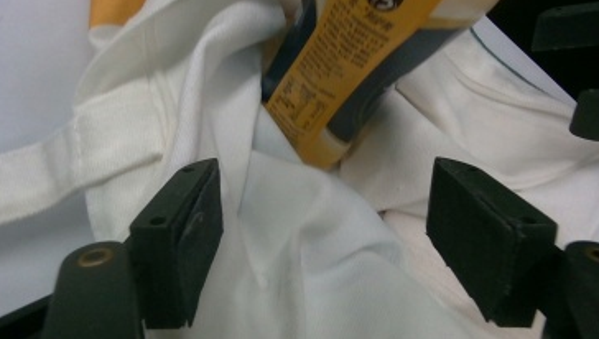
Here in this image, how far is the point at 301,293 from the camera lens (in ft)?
0.377

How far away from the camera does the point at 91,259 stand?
0.210 feet

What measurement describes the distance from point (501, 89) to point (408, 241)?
13.2 cm

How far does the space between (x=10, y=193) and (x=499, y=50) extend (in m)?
0.378

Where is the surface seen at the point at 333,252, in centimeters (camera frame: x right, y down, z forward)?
(1.2, 3.0, 13.0)

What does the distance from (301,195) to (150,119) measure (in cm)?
7.4

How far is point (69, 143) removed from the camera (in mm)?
151

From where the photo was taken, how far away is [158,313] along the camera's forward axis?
69 millimetres

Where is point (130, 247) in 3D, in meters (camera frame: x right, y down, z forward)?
(-0.032, 0.015, 0.067)

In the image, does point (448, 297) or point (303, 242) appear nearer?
point (303, 242)

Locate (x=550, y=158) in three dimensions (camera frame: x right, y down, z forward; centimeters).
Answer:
(15.3, -0.7, 22.0)

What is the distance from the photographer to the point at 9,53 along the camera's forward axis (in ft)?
0.545

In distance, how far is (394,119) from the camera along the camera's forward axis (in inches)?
6.76

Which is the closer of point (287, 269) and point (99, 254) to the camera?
point (99, 254)

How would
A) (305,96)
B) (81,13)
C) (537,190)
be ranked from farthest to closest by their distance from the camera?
(537,190)
(81,13)
(305,96)

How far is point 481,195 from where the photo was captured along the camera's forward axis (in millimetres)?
78

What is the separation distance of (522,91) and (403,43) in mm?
164

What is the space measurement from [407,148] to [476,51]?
11.9 centimetres

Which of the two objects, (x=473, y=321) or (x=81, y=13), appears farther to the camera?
(x=81, y=13)

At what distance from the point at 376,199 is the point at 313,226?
0.163 ft

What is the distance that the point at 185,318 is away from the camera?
0.229 feet

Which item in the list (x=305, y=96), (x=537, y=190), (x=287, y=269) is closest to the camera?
(x=287, y=269)

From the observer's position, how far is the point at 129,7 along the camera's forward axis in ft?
0.535
